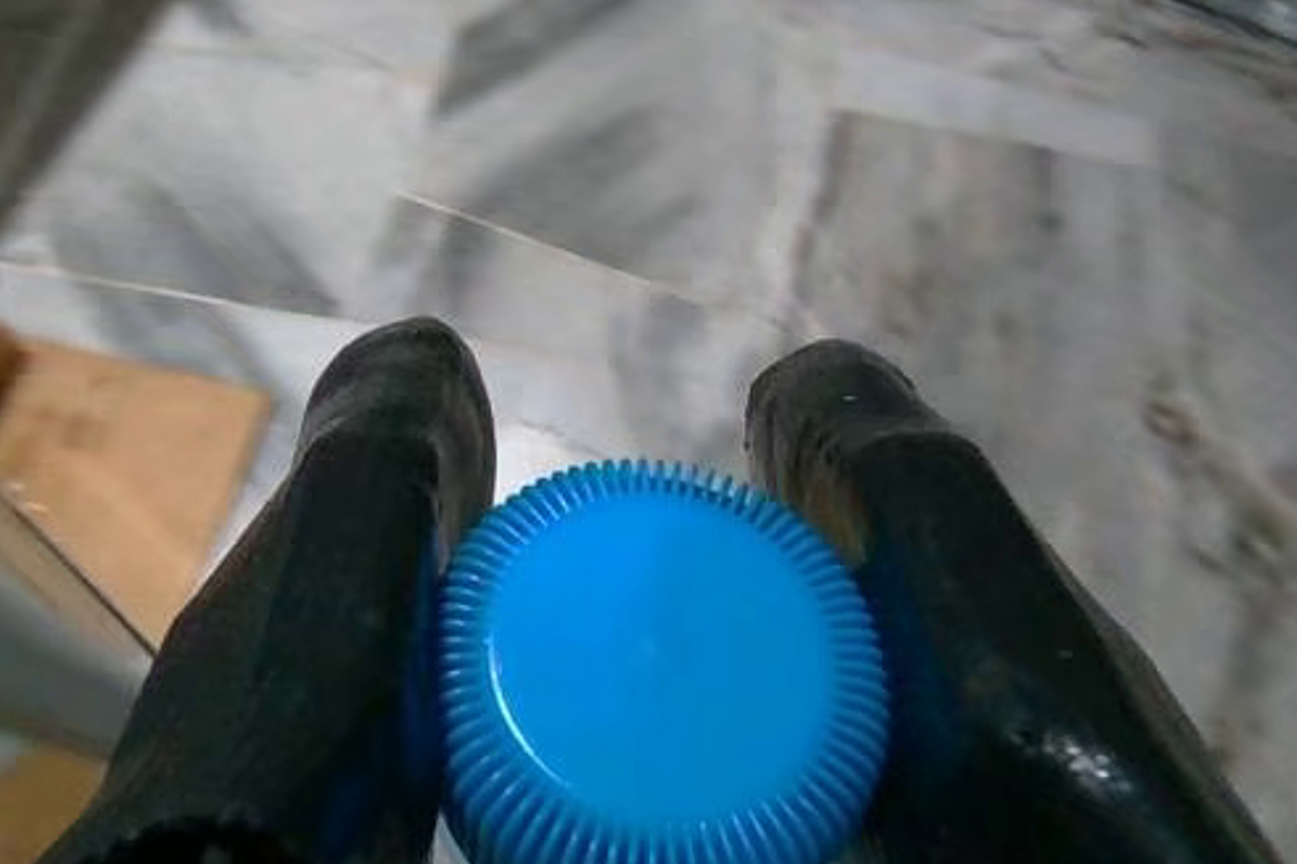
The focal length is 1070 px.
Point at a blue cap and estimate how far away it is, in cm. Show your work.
Pixel: (661, 714)
Edges: (442, 713), (888, 713)
Size in pixels = 888 - 442 = 446 px
Real size ~ 2.7 cm
Distance = focal length * real size / size in pixels = 1070 * 2.7 / 446 = 6.5 cm
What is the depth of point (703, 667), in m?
0.064
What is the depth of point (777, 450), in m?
0.089
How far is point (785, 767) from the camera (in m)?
0.061
